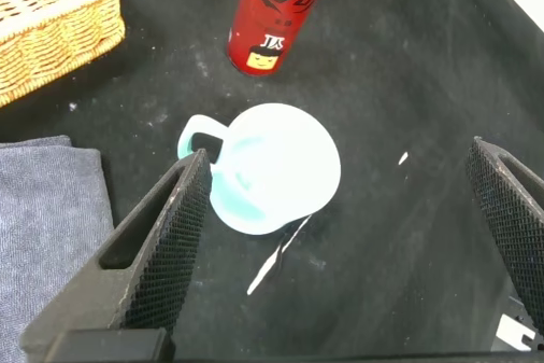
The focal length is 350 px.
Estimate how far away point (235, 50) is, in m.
0.329
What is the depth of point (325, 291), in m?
0.303
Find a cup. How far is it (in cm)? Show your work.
Pixel: (277, 167)
Edges: (240, 115), (289, 221)
Apparent size = sqrt((289 - 240)**2 + (221 - 115)**2) = 117 px
Physical size ~ 7.4 cm
Depth = focal length * physical size / apparent size = 350 * 7.4 / 117 = 22.1 cm
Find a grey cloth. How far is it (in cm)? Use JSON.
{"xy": [43, 227], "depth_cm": 21.8}
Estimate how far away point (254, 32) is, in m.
0.298
